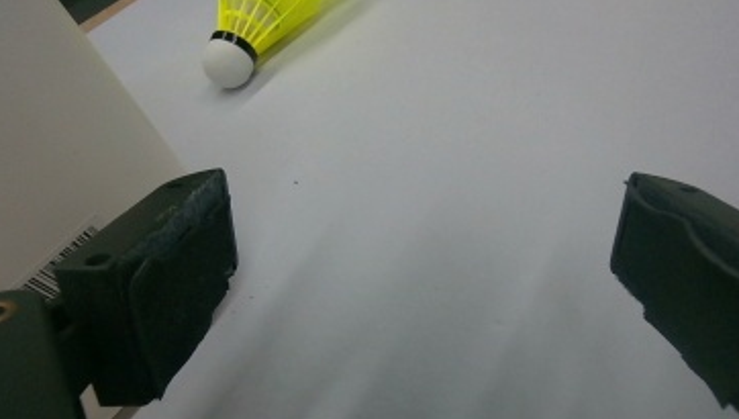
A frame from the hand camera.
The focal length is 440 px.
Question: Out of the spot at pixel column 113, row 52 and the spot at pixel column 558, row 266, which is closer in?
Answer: The spot at pixel column 558, row 266

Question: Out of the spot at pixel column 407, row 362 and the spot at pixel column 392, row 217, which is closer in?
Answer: The spot at pixel column 407, row 362

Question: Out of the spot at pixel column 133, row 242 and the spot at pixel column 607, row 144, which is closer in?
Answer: The spot at pixel column 133, row 242

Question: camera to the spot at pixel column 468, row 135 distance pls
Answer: 184 mm

